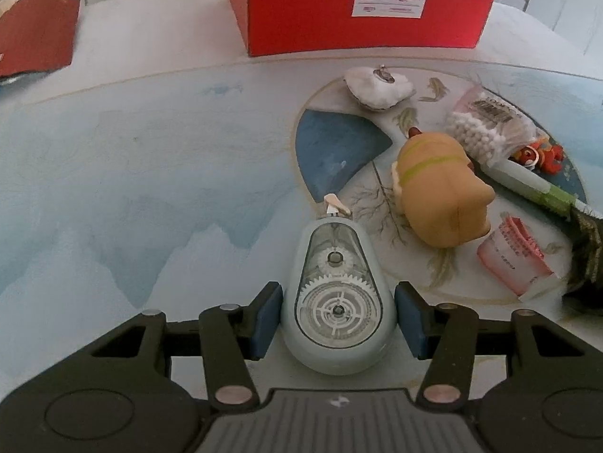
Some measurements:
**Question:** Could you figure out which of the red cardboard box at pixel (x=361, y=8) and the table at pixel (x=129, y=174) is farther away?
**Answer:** red cardboard box

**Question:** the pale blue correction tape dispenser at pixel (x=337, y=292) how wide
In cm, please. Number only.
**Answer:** 4.4

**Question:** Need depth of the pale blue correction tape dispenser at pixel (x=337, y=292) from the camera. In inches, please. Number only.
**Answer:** 5.4

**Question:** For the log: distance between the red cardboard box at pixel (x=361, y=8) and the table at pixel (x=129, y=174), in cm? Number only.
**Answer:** 25.3

